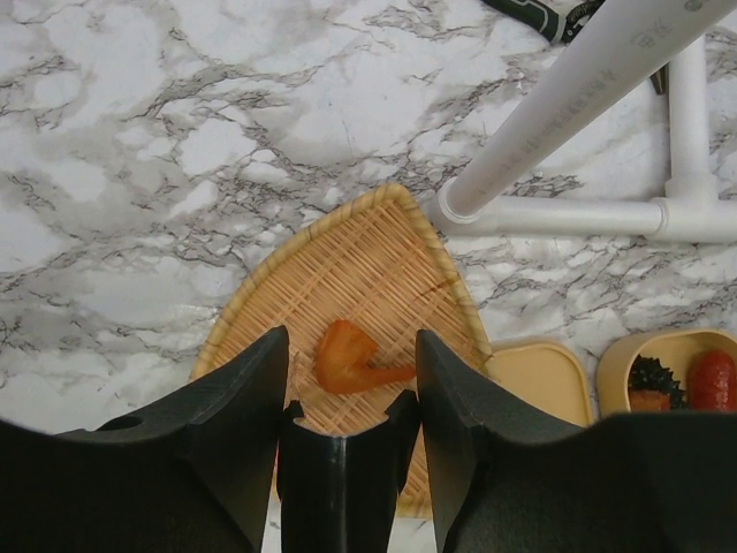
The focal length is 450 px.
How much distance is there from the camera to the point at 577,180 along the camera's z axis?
365 millimetres

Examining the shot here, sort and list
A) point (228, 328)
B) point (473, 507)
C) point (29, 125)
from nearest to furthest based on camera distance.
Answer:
point (473, 507)
point (228, 328)
point (29, 125)

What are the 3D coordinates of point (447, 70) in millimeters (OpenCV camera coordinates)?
(61, -171, 364)

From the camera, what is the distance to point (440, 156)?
358mm

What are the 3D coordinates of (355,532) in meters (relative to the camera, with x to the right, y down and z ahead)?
(-0.004, 0.061, 0.109)

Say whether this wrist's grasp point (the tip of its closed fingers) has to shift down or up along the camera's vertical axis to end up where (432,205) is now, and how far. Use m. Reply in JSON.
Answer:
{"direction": "up", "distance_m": 0.074}

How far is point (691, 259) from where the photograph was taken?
1.204 ft

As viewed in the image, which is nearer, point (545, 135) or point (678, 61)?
point (545, 135)

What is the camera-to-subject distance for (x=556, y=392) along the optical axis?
0.34 meters

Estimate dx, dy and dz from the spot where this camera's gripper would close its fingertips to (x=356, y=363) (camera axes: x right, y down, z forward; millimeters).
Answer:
(-5, 39, 174)

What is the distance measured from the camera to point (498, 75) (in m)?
0.37

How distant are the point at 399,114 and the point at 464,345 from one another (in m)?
0.19

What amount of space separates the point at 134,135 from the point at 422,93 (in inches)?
8.90

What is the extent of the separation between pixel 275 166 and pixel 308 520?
11.28 inches

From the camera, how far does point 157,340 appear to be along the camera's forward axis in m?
0.33

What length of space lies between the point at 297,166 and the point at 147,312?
0.514 feet

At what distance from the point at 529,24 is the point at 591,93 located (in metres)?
0.28

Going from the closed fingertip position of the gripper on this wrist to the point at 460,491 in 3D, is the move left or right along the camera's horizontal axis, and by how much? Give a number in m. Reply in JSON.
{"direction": "right", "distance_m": 0.022}

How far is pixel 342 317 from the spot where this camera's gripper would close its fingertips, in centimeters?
18.6

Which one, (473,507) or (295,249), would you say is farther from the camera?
(295,249)

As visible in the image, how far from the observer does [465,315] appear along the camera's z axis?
31.4 centimetres

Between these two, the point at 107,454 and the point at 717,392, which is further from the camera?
the point at 717,392

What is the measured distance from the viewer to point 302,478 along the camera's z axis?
110mm

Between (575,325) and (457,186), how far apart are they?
0.16m

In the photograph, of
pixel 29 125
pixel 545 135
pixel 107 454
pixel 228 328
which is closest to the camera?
pixel 107 454

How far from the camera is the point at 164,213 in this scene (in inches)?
13.32

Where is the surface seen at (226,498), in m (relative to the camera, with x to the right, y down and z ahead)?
(-0.027, 0.040, 0.084)
